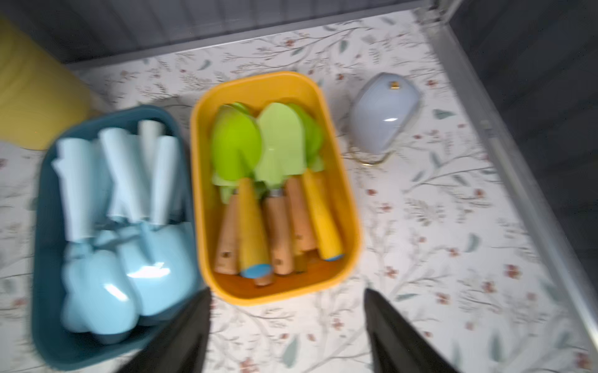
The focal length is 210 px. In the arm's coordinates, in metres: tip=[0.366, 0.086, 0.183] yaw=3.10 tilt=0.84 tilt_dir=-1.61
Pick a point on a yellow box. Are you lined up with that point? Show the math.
Yellow box: at (285, 87)
Where the gripper would land if it went straight down: (291, 285)
Error right in the image ~ -0.011 m
Error up in the image ~ 0.229 m
Image right, in the arm's axes = (cos(yaw), sin(yaw)) = (cos(3.10), sin(3.10)) = (-0.999, 0.042)
Image up, in the arm's axes = (-sin(yaw), cos(yaw)) = (-0.042, -0.999)
Move = error right * image right + error up * image up = -0.011 * (-0.999, 0.042) + 0.229 * (-0.042, -0.999) = (0.001, -0.229) m
New position = tip + move = (0.366, 0.086) + (0.001, -0.229) = (0.367, -0.143) m
Distance to move = sqrt(0.001**2 + (-0.229)**2) = 0.229 m
Lined up (within 0.02 m)? 0.229 >= 0.02, so no
